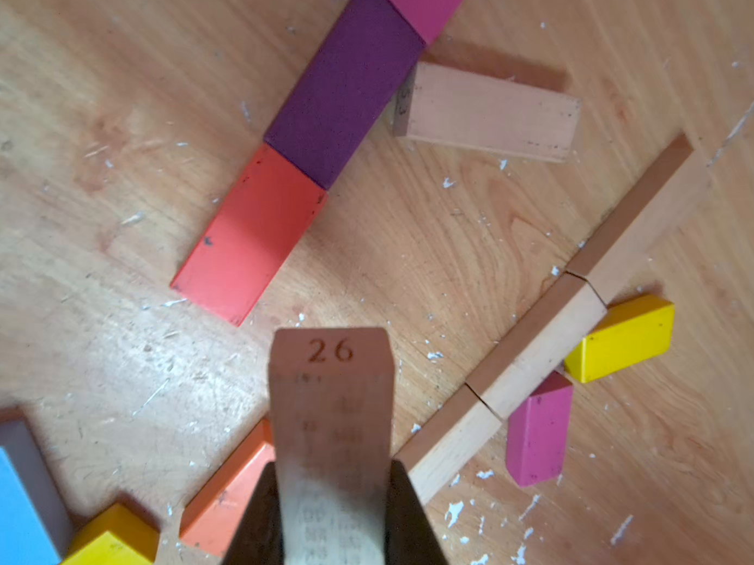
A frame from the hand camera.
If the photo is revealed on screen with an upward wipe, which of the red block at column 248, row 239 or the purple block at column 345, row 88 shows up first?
The red block.

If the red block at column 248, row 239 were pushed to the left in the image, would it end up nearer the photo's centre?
No.

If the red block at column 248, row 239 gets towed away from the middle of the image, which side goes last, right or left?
Right.

